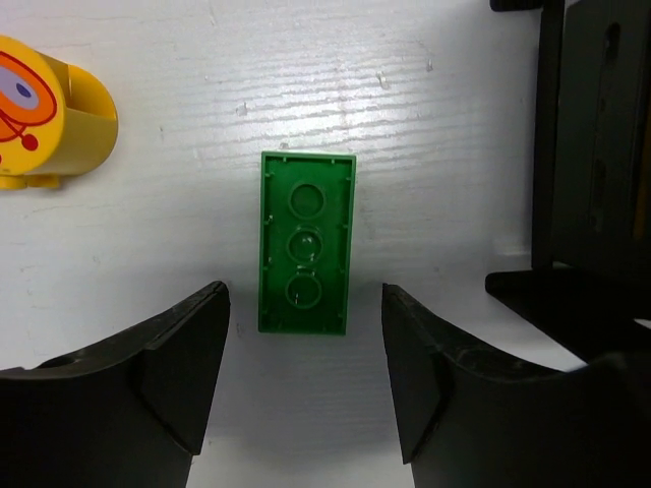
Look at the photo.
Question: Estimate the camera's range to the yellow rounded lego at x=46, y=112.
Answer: It's 4.4 in away.

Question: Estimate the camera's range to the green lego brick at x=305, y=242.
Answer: It's 5.6 in away.

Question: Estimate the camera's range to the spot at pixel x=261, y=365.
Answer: It's 6.3 in away.

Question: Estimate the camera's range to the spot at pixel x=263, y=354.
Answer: It's 6.3 in away.

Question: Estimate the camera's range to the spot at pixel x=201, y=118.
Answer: It's 5.6 in away.

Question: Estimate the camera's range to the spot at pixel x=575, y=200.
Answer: It's 4.4 in away.

